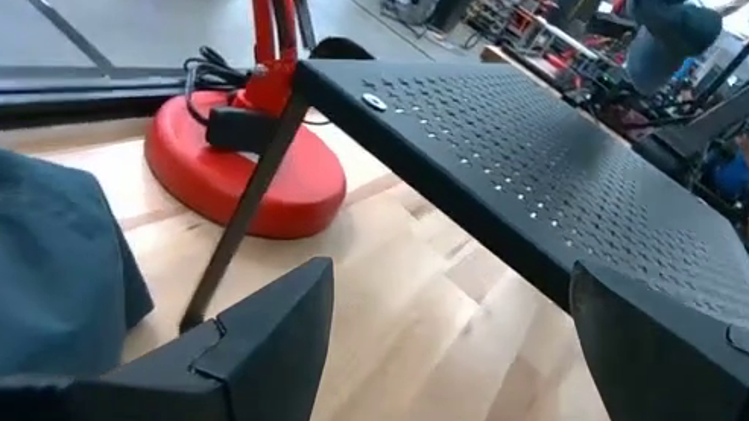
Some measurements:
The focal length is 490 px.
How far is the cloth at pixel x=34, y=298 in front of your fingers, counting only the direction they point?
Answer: 5.5 cm
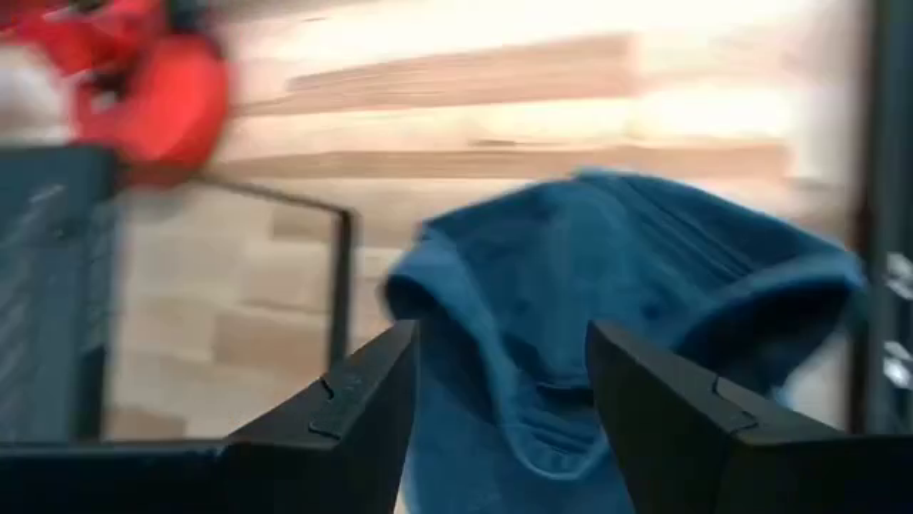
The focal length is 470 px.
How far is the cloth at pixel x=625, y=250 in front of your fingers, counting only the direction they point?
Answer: 12.4 cm
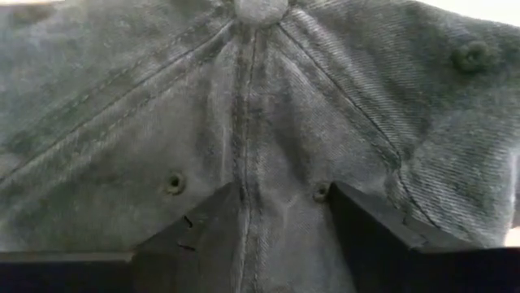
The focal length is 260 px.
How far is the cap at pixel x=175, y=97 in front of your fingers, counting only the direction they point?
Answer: 1.4 cm
